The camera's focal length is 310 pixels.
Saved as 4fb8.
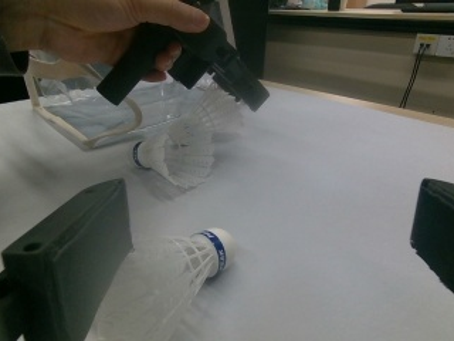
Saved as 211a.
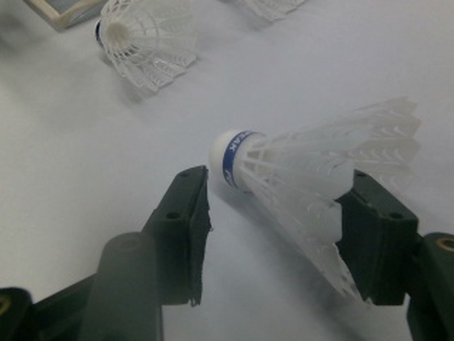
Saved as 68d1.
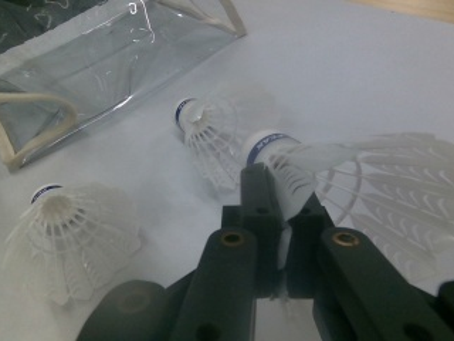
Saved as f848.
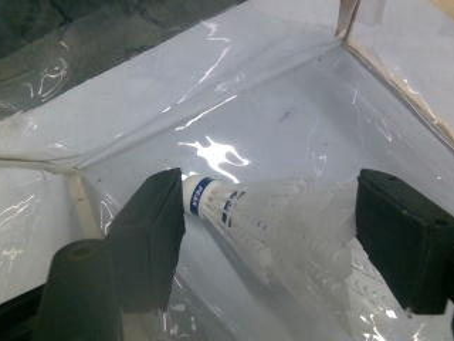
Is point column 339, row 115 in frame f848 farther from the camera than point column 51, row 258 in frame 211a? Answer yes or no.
yes

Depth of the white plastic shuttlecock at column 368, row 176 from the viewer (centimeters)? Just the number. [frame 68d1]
12.0

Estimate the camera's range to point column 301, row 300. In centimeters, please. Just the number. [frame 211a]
11.0

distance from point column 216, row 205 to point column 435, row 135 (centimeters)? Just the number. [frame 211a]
10.8

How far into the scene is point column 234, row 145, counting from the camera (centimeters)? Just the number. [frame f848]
22.4

